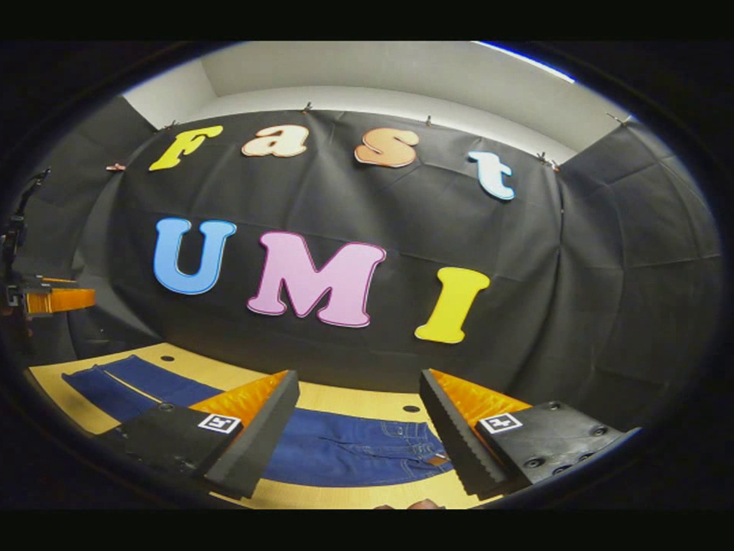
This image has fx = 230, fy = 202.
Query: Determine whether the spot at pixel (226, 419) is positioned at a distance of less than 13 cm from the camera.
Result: yes
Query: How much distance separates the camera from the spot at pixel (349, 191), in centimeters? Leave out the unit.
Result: 61.9
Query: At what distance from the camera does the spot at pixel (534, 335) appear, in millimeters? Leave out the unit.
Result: 701
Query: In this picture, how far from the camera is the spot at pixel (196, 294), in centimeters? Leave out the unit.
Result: 63.0
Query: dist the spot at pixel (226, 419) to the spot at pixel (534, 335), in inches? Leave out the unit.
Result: 39.2
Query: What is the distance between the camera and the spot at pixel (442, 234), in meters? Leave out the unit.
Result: 0.643
